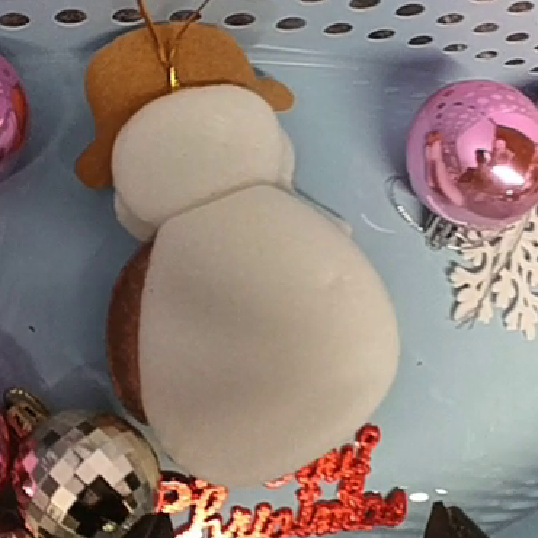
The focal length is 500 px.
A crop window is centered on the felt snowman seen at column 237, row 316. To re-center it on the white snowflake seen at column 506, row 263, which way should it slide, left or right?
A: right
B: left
A: right
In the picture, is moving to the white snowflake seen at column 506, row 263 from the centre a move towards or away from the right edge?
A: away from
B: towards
B: towards
